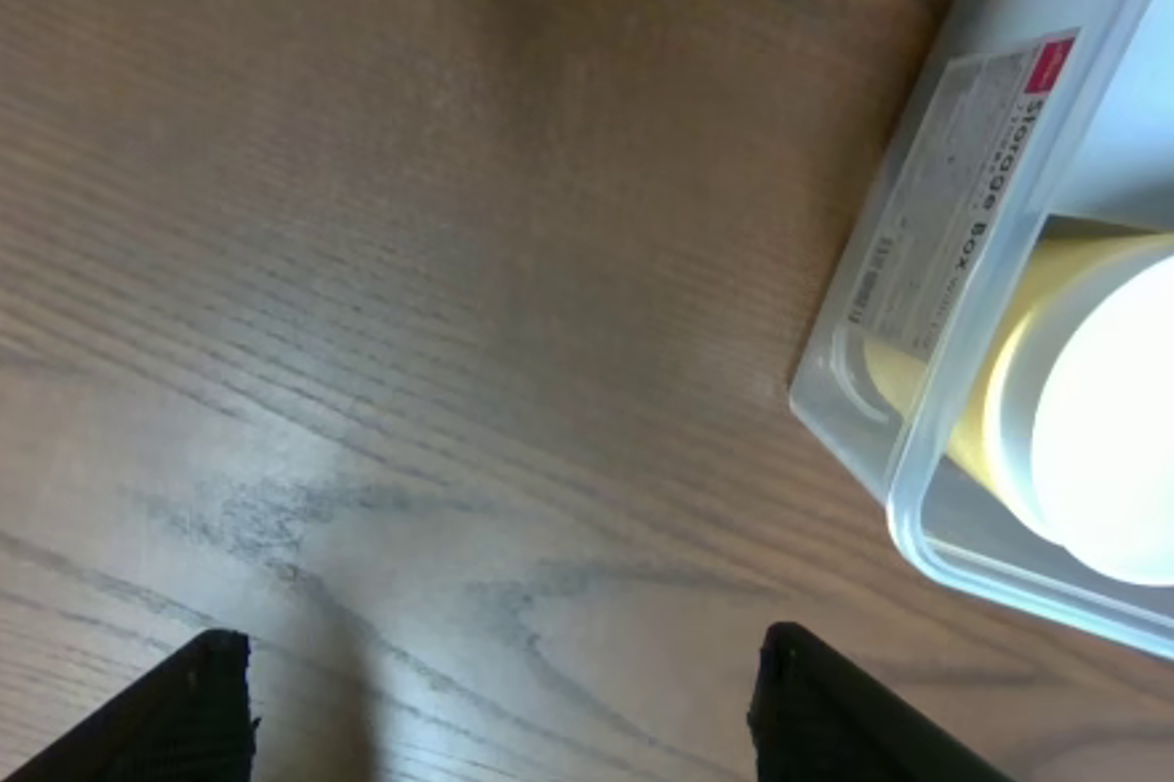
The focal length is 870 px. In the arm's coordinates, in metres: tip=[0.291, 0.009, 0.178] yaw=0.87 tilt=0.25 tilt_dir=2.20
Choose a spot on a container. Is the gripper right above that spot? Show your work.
Container: at (1084, 113)
Going straight down, the gripper lands at: (444, 344)
Offset right in the image: about 0.129 m
Offset up in the image: about 0.069 m
Image right, in the arm's axes = (cos(yaw), sin(yaw)) = (cos(0.87), sin(0.87)) = (0.645, 0.764)
Image up, in the arm's axes = (-sin(yaw), cos(yaw)) = (-0.764, 0.645)
Move = offset right * image right + offset up * image up = 0.129 * (0.645, 0.764) + 0.069 * (-0.764, 0.645) = (0.030, 0.143) m
Goal = tip + move = (0.291, 0.009) + (0.030, 0.143) = (0.321, 0.152) m
Distance to move = sqrt(0.030^2 + 0.143^2) = 0.146 m
Lined up (within 0.02 m)? 0.146 >= 0.02, so no
